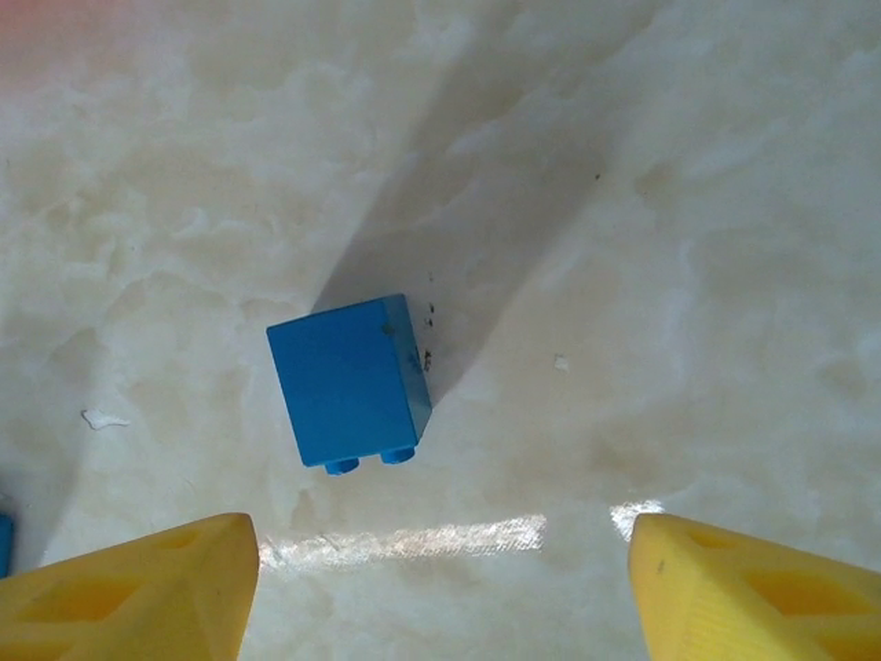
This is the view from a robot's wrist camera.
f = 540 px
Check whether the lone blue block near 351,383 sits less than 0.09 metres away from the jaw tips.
Yes

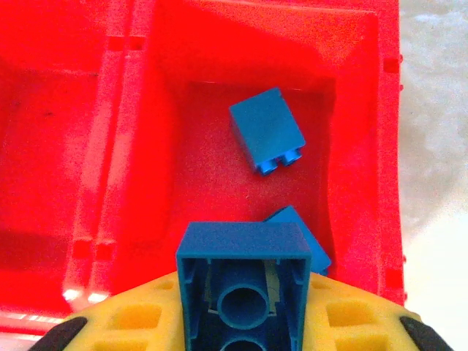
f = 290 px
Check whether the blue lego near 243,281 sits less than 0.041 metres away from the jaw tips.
Yes

